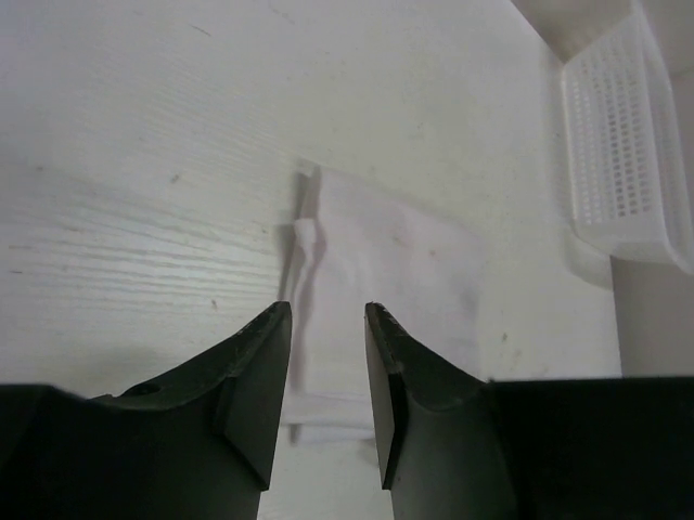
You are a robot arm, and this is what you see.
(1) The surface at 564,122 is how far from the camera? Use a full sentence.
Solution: The surface at 564,122 appears at a camera distance of 61 centimeters.
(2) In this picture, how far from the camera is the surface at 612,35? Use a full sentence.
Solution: The distance from the camera to the surface at 612,35 comes out to 56 centimeters.
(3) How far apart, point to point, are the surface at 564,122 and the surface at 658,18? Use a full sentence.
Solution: The estimated distance from the surface at 658,18 to the surface at 564,122 is 19 centimeters.
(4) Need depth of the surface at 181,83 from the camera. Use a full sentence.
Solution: The range from the camera to the surface at 181,83 is 22 centimeters.
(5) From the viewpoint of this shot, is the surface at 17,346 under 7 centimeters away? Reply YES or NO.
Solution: NO.
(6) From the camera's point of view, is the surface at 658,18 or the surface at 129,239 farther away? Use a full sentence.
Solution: Of the surface at 129,239 and the surface at 658,18, the one with the larger depth is the surface at 658,18.
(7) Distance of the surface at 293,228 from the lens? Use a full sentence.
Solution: The distance from the camera to the surface at 293,228 is 25 centimeters.
